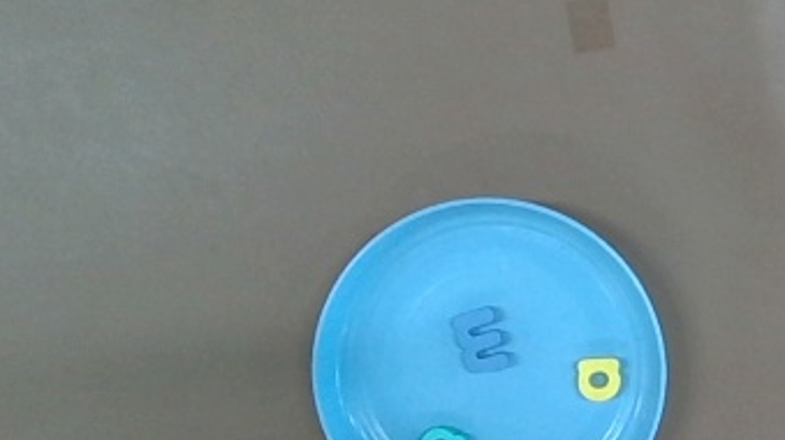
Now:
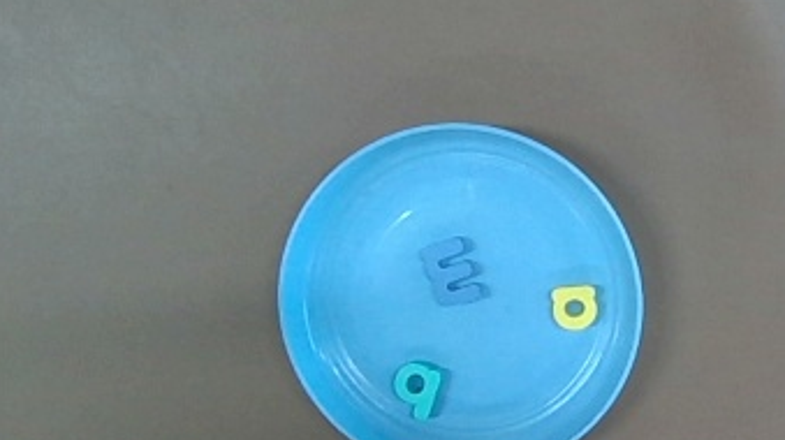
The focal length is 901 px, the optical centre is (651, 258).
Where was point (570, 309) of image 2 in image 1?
[595, 380]
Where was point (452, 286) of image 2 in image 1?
[481, 354]
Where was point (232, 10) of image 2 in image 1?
[284, 82]
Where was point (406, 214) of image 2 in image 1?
[440, 282]
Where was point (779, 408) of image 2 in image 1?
out of view
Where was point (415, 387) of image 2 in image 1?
out of view
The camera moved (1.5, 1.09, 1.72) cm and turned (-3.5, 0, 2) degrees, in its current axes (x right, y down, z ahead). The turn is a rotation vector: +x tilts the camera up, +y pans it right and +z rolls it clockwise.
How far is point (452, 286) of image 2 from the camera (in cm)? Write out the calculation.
Same point in image 1: (481, 354)
Lens distortion: small
Corrected for the turn = (481, 354) rotated by (3.5, 0, -2) degrees = (484, 304)
Disparity in x = 484 - 452 = 32 px
Pixels from centre = 484 - 651 = -167 px
Depth = (focal length * move right - pixels from centre * move ahead) / disparity = (901 * 1.5 - (-167) * 1.72) / 32 = (1351.5 - (-287.24)) / 32 = 1638.74 / 32 = 51.2 cm
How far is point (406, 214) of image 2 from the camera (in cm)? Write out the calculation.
Same point in image 1: (440, 282)
Lens distortion: small
Corrected for the turn = (440, 282) rotated by (3.5, 0, -2) degrees = (440, 234)
Disparity in x = 440 - 406 = 34 px
Pixels from centre = 440 - 651 = -211 px
Depth = (focal length * move right - pixels from centre * move ahead) / disparity = (901 * 1.5 - (-211) * 1.72) / 34 = (1351.5 - (-362.92)) / 34 = 1714.42 / 34 = 50.4 cm
